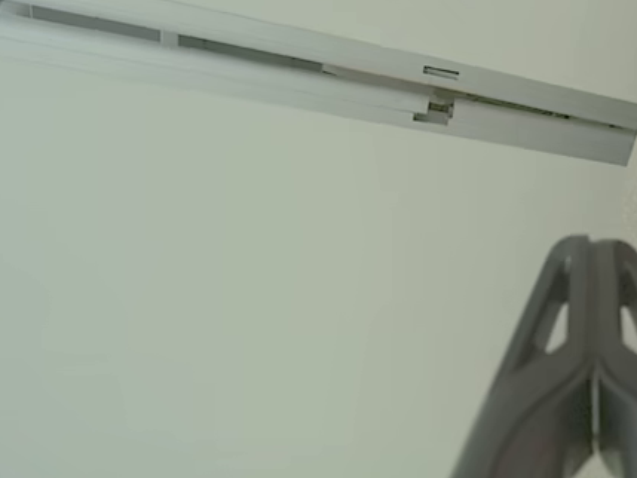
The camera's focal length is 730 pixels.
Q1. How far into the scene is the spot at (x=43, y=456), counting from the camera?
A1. 939 mm

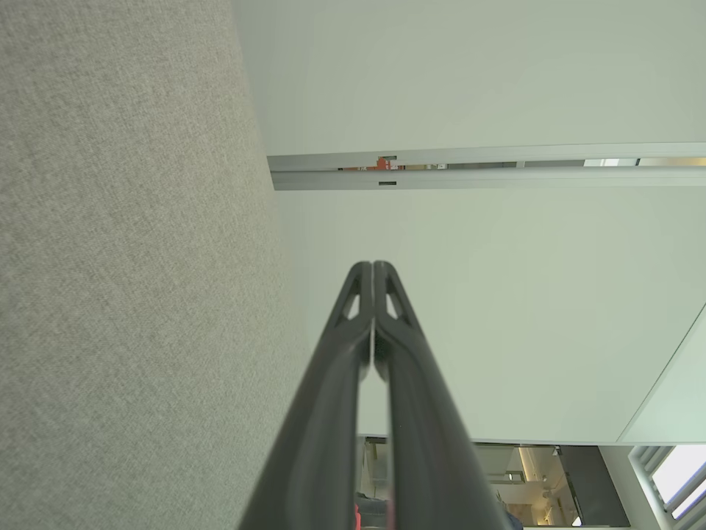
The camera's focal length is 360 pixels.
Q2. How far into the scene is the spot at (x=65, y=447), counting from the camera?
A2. 155 mm

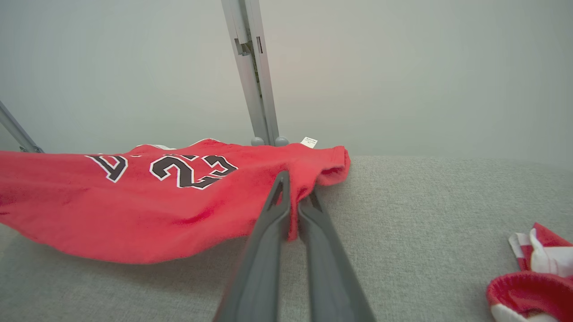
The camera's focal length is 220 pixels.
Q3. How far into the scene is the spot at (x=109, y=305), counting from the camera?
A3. 179 mm

